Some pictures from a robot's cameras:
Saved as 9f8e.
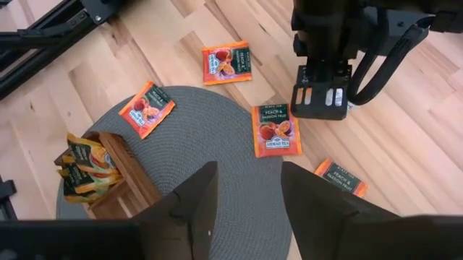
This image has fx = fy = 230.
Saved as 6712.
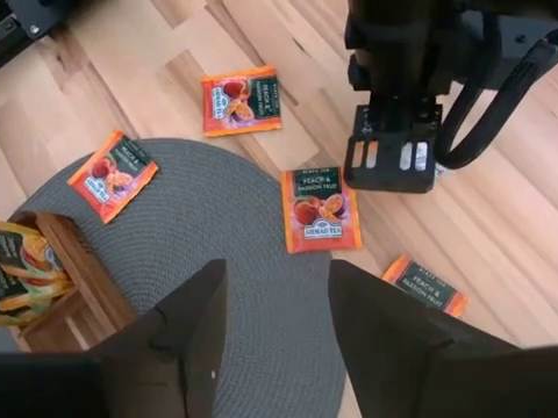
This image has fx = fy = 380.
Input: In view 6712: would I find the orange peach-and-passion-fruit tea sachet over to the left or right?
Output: left
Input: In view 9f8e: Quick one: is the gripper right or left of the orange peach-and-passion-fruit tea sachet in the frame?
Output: right
